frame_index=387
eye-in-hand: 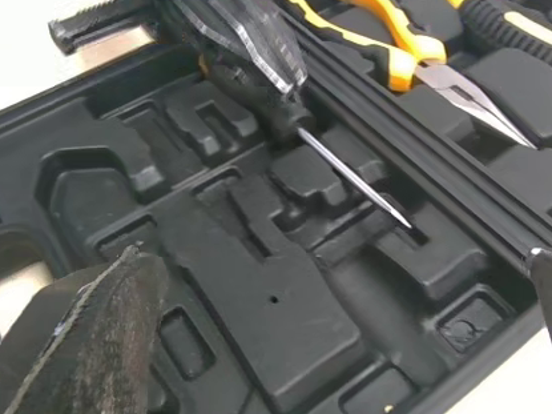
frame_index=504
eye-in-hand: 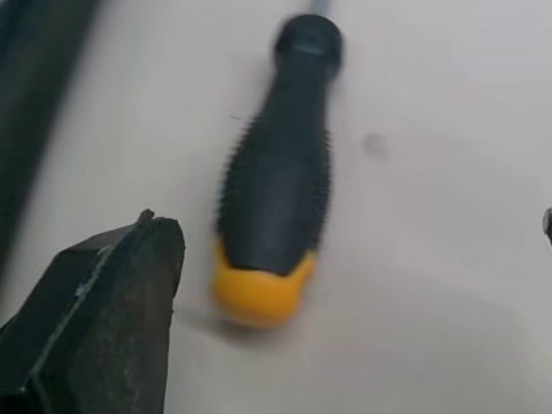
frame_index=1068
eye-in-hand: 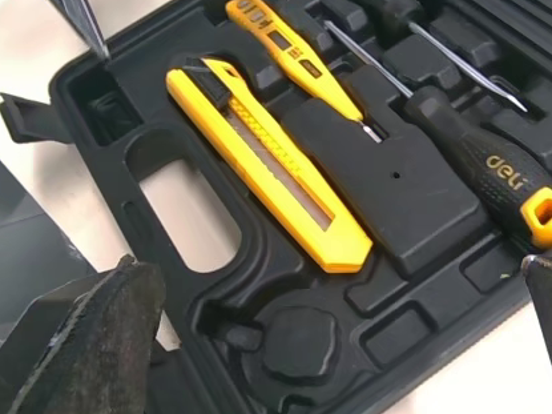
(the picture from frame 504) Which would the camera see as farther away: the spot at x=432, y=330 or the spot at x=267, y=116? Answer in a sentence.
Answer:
Given the spot at x=432, y=330 and the spot at x=267, y=116, the farther one from the lens is the spot at x=267, y=116.
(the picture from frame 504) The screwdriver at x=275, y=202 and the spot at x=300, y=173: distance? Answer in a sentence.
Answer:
The vector from the screwdriver at x=275, y=202 to the spot at x=300, y=173 has a length of 1.0 cm.
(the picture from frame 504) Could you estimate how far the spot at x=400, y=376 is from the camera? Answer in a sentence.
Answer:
The distance between the camera and the spot at x=400, y=376 comes out to 9.9 cm.
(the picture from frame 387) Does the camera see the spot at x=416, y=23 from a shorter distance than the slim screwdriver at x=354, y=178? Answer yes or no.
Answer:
no
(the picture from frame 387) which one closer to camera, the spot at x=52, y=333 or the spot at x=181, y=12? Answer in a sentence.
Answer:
Comparing the spot at x=52, y=333 and the spot at x=181, y=12, the smaller distance from the camera belongs to the spot at x=52, y=333.
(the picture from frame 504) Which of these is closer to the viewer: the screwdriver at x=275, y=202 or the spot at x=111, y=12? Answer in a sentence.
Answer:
Weighing the screwdriver at x=275, y=202 against the spot at x=111, y=12 for camera distance, the nearer is the screwdriver at x=275, y=202.
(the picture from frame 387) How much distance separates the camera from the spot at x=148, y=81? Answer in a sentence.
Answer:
The spot at x=148, y=81 appears at a camera distance of 26.8 cm.
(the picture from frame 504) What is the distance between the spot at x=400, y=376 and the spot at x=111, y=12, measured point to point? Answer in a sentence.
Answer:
The Euclidean distance from the spot at x=400, y=376 to the spot at x=111, y=12 measures 12.7 cm.
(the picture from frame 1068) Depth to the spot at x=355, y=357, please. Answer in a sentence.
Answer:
Judging by eye, the spot at x=355, y=357 is 17.0 cm from the camera.
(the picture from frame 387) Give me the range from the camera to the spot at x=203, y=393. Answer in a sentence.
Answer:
The z-distance from the camera to the spot at x=203, y=393 is 16.8 cm.
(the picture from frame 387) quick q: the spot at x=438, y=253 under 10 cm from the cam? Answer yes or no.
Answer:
no
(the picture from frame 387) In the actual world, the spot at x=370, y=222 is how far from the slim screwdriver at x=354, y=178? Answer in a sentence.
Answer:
From the spot at x=370, y=222 to the slim screwdriver at x=354, y=178 it is 2.0 cm.
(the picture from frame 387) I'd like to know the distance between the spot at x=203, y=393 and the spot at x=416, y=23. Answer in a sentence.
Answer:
The direct distance between the spot at x=203, y=393 and the spot at x=416, y=23 works out to 20.8 cm.
